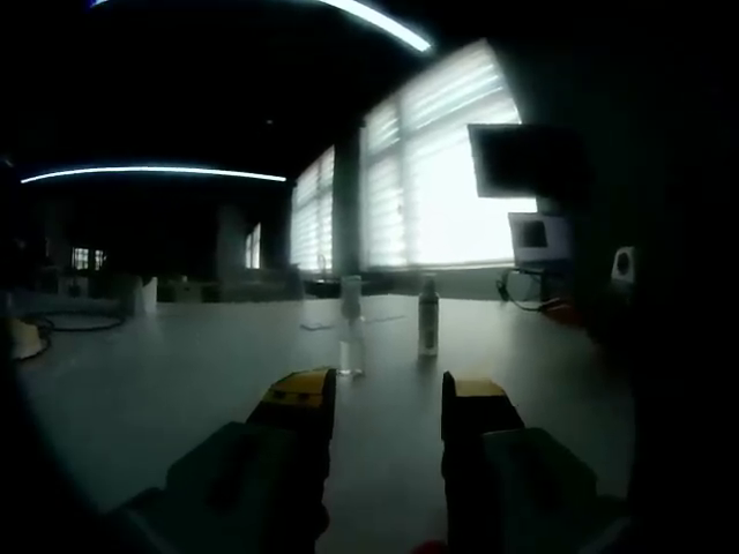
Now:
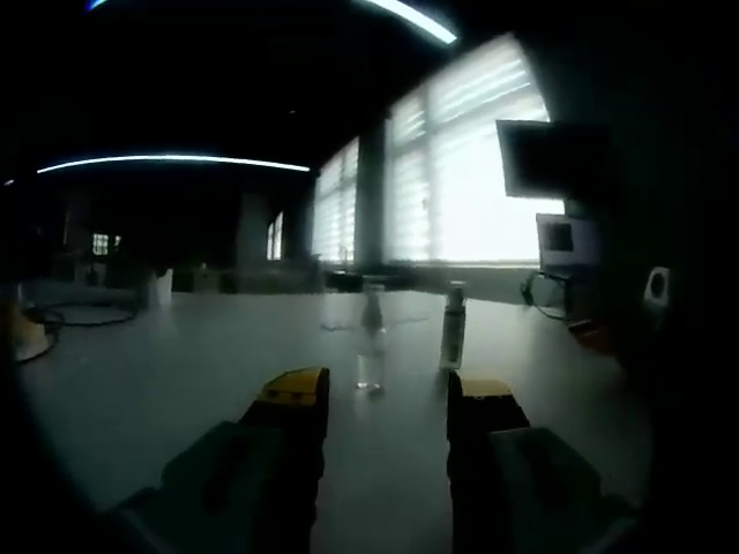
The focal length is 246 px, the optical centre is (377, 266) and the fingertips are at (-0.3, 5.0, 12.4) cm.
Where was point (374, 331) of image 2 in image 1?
[352, 319]
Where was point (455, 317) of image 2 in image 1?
[429, 306]
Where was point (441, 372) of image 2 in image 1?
[419, 358]
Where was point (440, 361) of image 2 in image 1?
[418, 349]
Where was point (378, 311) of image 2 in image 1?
[356, 299]
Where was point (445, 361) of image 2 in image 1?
[422, 348]
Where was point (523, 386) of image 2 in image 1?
[508, 377]
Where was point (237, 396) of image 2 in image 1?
[231, 389]
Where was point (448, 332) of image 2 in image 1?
[423, 320]
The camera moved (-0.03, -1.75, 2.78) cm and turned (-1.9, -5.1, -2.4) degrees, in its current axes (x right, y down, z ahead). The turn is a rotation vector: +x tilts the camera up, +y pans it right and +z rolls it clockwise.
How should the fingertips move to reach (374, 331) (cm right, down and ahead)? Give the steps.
In image 1: (352, 319)
Lens distortion: small
Corrected for the turn = (352, 319) rotated by (1.9, 5.1, 2.4) degrees = (372, 310)
Parallax in y = 310 - 331 = -21 px
Pixels from centre = 310 - 266 = 44 px
Depth = (focal length * move down - pixels from centre * move ahead) / parallax = (246 * (-1.75) - 44 * 2.78) / (-21) = (-430.5 - 122.32) / (-21) = -552.82 / (-21) = 26.3 cm
Right of the camera: about -0.3 cm
Down from the camera: about 7.1 cm
From the fingertips = (right, down, depth) - fingertips = (-0.3, 7.1, 26.3) - (-0.3, 5.0, 12.4) = (0.0, 2.1, 13.9) cm
Between the fingers? no
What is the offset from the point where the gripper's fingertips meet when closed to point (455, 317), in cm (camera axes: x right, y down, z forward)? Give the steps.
In image 1: (429, 306)
Lens distortion: too large to triangulate
Estimated depth: about 30.3 cm
Right of the camera: about 10.2 cm
Down from the camera: about 6.7 cm
From the fingertips = (right, down, depth) - fingertips = (10.2, 6.7, 30.3) - (-0.3, 5.0, 12.4) = (10.5, 1.7, 17.9) cm
Between the fingers? no
